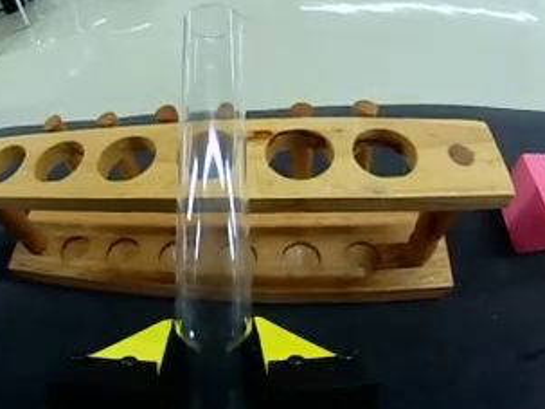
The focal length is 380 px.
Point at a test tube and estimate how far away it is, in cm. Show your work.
Pixel: (213, 238)
Edges: (177, 306), (250, 306)
Apparent span = 250 - 177 = 73 px
Physical span ≈ 1.9 cm
Distance = focal length · physical span / apparent span = 380 · 1.9 / 73 = 9.9 cm
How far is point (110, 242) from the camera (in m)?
0.196
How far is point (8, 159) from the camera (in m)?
0.150
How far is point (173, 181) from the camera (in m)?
0.122
